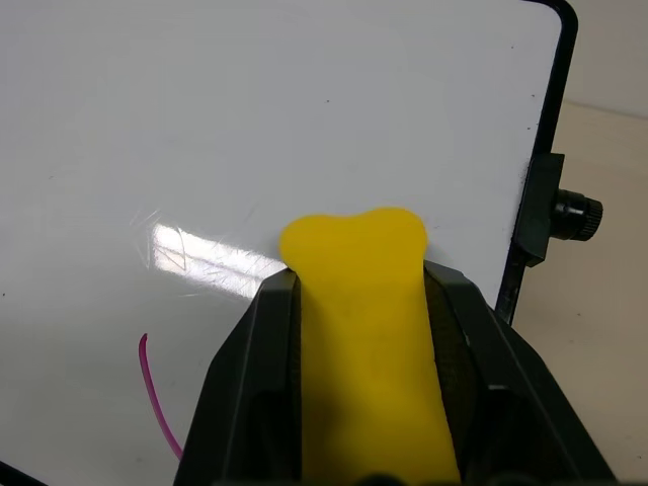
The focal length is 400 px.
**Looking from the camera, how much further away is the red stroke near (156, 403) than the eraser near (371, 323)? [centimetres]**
2.5 centimeters, approximately.

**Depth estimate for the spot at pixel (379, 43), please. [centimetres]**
Close to 14.5 centimeters.

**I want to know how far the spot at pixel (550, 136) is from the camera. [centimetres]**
13.0 centimeters or so.

